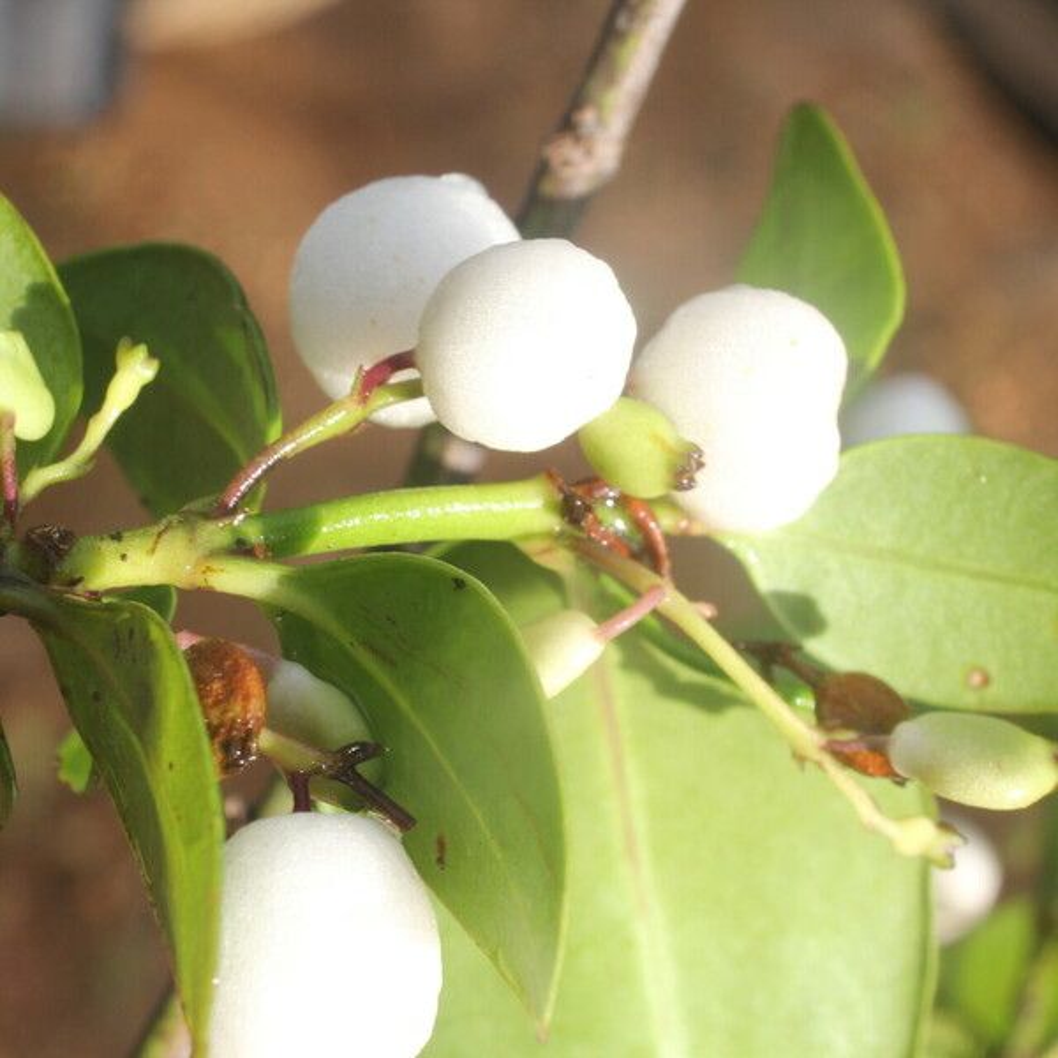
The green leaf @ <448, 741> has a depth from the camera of 96 millimeters.
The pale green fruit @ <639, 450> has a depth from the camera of 105 millimeters.
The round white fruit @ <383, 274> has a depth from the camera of 110 millimeters.
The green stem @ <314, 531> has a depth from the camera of 103 millimeters.
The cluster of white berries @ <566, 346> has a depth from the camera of 101 millimeters.
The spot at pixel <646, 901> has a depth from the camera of 118 millimeters.
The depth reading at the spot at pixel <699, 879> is 119 millimeters.
